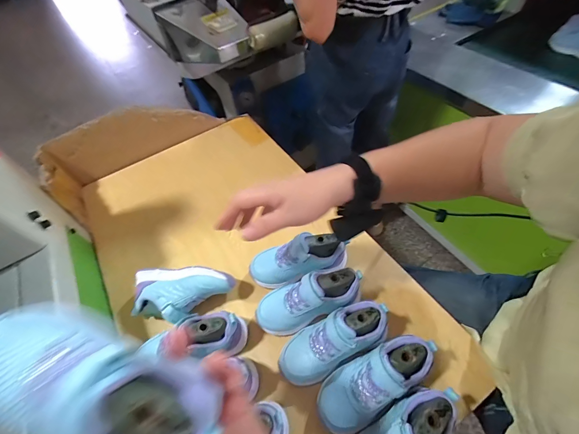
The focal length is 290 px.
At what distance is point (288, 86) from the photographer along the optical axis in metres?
1.173

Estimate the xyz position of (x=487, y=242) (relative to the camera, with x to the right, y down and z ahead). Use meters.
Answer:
(0.701, 0.090, 1.007)

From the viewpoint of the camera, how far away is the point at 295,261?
0.468 m

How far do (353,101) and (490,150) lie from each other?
20.61 inches

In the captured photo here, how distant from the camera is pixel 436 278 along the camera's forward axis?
54.3 centimetres

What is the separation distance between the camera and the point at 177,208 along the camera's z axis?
0.641 m

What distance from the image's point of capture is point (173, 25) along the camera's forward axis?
0.759m

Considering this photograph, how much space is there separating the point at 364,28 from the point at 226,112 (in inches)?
30.61

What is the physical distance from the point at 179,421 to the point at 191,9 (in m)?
0.911

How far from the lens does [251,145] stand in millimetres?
739

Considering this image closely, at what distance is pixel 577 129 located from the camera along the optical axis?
222 mm

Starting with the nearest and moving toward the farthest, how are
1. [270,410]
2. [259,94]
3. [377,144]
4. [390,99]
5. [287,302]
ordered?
[270,410], [287,302], [390,99], [377,144], [259,94]

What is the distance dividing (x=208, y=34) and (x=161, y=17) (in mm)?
127

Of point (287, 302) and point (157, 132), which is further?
point (157, 132)

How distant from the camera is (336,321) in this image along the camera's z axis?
38.3 centimetres

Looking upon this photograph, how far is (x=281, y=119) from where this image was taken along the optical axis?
1.282 m

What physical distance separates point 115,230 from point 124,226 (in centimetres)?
1.9

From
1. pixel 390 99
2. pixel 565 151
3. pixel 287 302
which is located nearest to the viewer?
pixel 565 151

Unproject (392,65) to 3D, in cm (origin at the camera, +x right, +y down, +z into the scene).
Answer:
(28.3, -41.9, 78.5)

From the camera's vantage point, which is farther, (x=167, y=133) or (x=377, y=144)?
(x=377, y=144)

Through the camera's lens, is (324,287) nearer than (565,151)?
No

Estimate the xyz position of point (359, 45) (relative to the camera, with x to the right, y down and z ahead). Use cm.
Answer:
(16.8, -41.3, 68.6)
